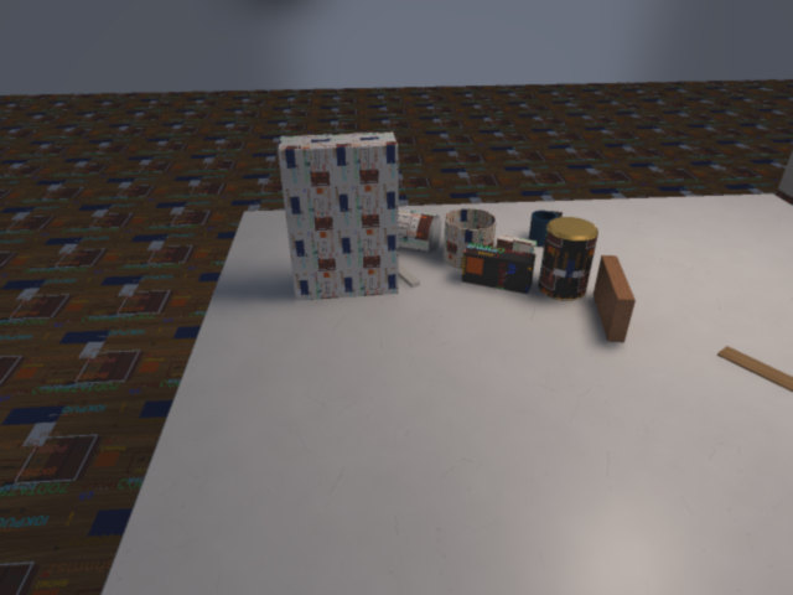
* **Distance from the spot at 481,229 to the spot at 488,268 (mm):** 69
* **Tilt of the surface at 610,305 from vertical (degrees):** 1
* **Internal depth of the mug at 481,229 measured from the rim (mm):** 70
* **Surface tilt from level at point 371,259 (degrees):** 90
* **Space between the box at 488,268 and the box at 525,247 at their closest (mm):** 91
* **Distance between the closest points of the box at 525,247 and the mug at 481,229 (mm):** 20
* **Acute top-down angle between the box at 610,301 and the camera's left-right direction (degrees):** 83
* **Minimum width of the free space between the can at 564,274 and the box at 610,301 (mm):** 10
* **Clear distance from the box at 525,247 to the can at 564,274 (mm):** 73
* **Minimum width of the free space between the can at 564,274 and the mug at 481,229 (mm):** 93
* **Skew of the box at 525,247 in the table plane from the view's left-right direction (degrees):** 27
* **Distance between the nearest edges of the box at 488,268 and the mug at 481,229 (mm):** 7
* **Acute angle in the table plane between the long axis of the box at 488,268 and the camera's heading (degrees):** 69
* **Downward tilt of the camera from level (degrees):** 33
